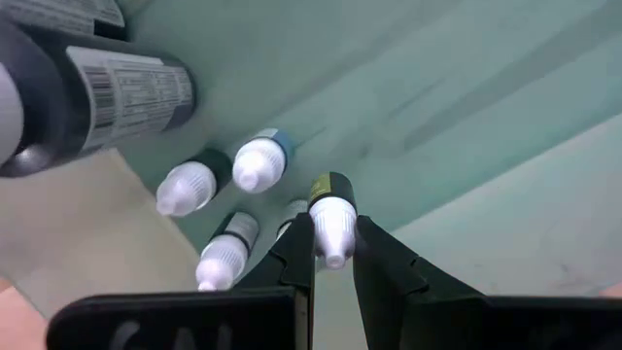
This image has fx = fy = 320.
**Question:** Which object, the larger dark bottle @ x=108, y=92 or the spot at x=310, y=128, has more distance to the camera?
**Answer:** The farther one is the spot at x=310, y=128.

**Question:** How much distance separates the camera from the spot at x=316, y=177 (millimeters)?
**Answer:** About 148 mm from the camera.

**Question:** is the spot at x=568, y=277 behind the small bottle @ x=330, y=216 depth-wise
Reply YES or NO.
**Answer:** YES.

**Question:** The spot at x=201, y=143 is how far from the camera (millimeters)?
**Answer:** The camera is 145 mm from the spot at x=201, y=143.

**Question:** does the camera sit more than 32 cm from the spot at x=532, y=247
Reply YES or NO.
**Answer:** NO.

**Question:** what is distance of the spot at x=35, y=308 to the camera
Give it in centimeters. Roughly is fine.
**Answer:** Roughly 18 cm from the viewpoint.

